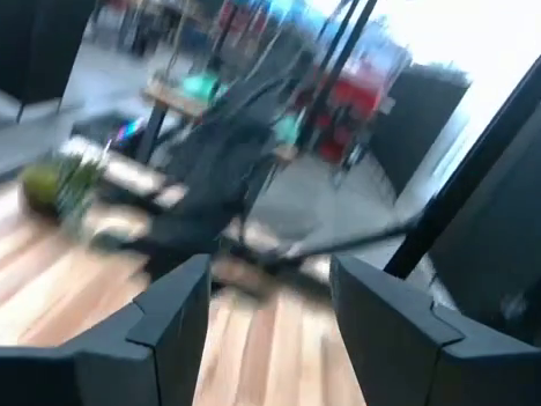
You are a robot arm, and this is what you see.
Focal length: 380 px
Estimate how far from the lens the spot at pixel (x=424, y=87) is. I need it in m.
3.58 metres

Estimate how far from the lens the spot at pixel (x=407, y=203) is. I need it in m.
4.32 metres

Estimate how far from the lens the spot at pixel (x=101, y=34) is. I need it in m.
4.85 metres

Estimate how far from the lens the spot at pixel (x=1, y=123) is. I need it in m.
2.42 metres

